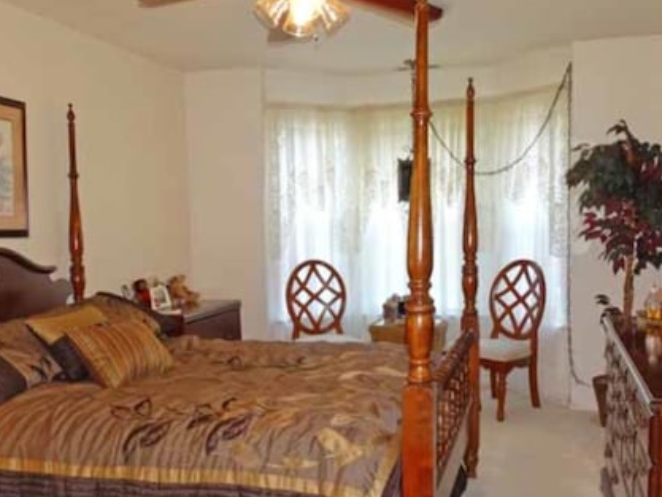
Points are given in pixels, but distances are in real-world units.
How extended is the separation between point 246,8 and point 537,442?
3.08 metres

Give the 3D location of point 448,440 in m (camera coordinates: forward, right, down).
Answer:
(2.61, 0.46, 0.76)

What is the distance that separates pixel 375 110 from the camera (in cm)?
566

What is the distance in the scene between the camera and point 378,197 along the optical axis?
5.67 m

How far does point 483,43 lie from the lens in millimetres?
4676

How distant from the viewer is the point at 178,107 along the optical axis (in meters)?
5.42

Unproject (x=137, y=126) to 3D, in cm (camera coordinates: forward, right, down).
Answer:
(487, -136, -86)

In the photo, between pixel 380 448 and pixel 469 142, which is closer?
pixel 380 448

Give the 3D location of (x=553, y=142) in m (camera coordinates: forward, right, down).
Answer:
(4.99, 1.63, -0.78)

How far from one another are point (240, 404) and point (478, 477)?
1688 mm

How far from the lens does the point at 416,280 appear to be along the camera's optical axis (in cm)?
200

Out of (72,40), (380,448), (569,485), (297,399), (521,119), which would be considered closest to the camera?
(380,448)

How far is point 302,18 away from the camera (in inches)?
98.4

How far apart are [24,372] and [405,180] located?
10.6 ft

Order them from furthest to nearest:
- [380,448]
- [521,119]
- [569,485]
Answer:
[521,119] → [569,485] → [380,448]

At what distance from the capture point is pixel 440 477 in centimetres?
239

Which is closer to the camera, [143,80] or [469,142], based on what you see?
[469,142]

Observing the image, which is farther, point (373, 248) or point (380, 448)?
point (373, 248)

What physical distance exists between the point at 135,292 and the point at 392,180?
7.60ft

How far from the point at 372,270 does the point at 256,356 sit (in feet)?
8.11

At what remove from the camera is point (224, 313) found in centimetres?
474

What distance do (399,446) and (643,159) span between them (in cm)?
279

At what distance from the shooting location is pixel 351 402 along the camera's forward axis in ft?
7.91
